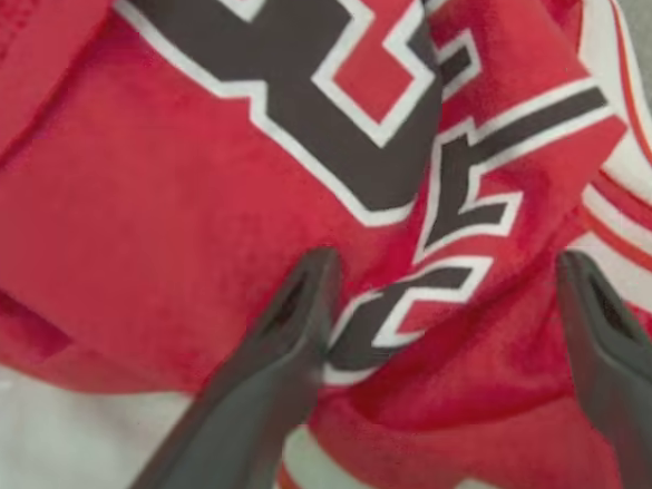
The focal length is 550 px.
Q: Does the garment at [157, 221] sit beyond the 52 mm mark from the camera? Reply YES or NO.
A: YES.
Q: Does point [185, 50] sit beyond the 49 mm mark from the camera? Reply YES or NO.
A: YES.
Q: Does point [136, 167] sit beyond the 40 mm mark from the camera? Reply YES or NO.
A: YES.
